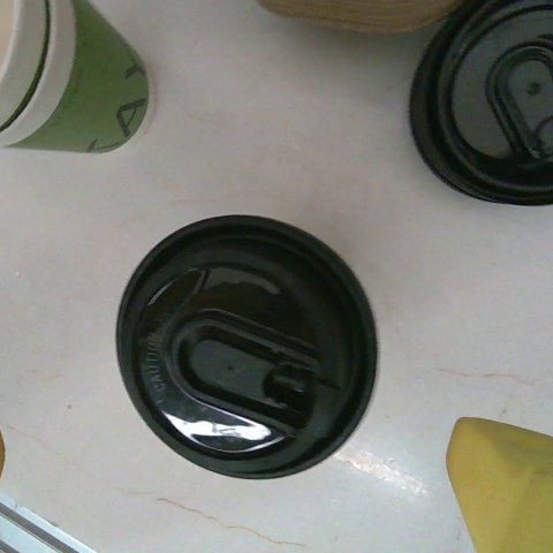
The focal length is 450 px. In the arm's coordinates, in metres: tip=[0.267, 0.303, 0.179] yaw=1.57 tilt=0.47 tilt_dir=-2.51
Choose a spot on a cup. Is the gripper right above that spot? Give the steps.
Cup: at (66, 85)
Where the gripper would land: (265, 378)
Offset right in the picture: about -0.085 m
Offset up in the picture: about 0.100 m
Picture right, in the arm's axes = (cos(yaw), sin(yaw)) = (cos(1.57), sin(1.57)) = (0.001, 1.000)
Picture up, in the arm's axes = (-sin(yaw), cos(yaw)) = (-1.000, 0.001)
Move = offset right * picture right + offset up * picture up = -0.085 * (0.001, 1.000) + 0.100 * (-1.000, 0.001) = (-0.100, -0.085) m
Goal = tip + move = (0.267, 0.303) + (-0.100, -0.085) = (0.167, 0.218) m
Distance to move = sqrt((-0.100)^2 + (-0.085)^2) = 0.131 m
Lined up (within 0.02 m)? 0.131 >= 0.02, so no
